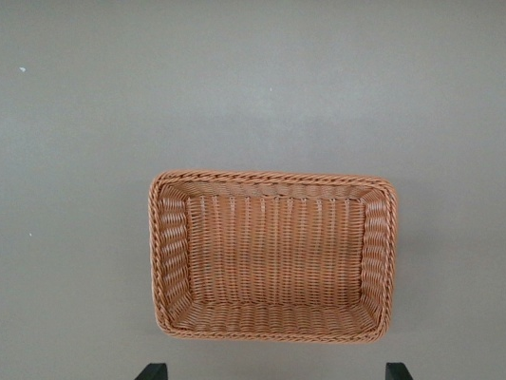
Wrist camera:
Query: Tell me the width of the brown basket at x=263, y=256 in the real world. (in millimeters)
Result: About 237 millimeters, judging by the image.
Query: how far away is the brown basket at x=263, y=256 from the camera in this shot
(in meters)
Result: Somewhere near 0.57 meters.
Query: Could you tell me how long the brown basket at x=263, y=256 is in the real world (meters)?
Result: Around 0.34 meters long.
